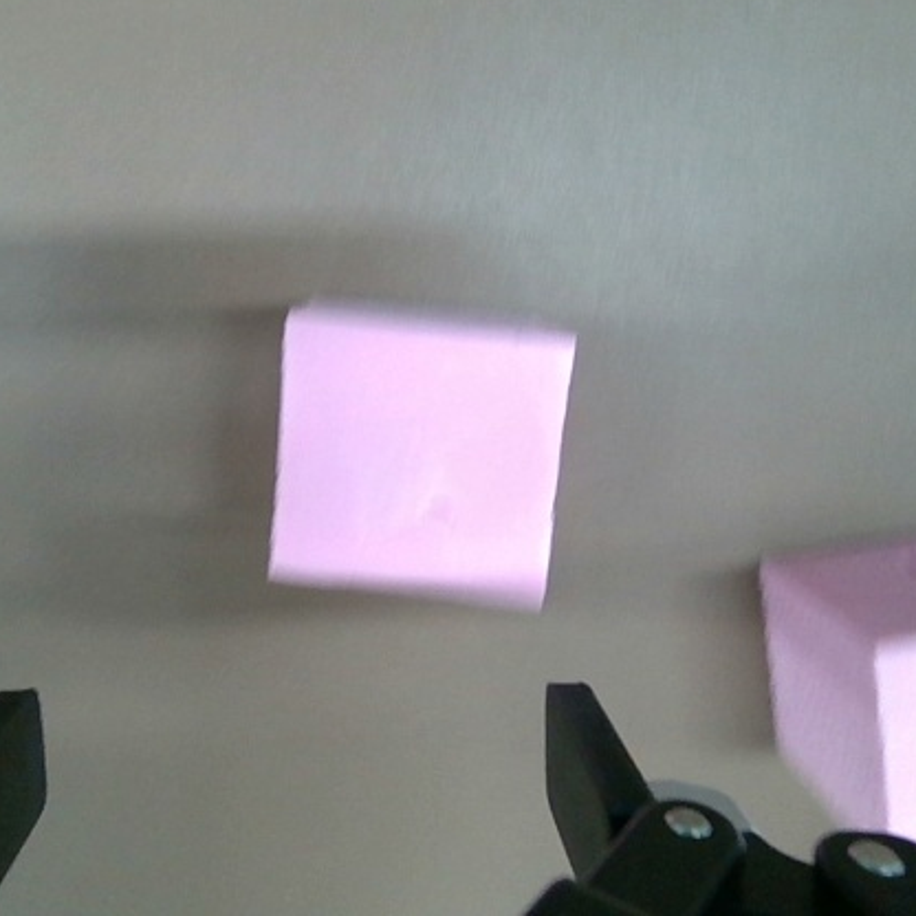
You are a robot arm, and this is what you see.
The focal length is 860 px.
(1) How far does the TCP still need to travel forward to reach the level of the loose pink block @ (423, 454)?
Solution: 3.1 centimeters from the fingertips.
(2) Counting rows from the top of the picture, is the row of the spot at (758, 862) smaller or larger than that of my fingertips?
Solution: The row number is larger for the spot at (758, 862).
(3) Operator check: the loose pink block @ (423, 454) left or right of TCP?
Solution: Pretty sure it's right.
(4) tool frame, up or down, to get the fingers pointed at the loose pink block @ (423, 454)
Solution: Move up.
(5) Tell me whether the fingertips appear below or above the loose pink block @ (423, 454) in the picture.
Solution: The fingertips appear below the loose pink block @ (423, 454) in the picture.
